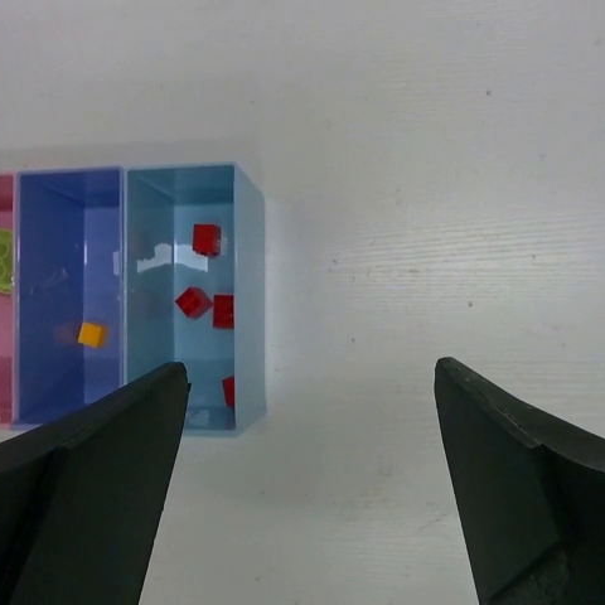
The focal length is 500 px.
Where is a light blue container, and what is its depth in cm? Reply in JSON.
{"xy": [167, 201], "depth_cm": 36.5}
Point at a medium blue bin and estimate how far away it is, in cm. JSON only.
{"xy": [68, 226], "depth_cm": 36.7}
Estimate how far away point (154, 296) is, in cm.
34.5
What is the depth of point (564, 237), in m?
0.348
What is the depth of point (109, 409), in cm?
10.4
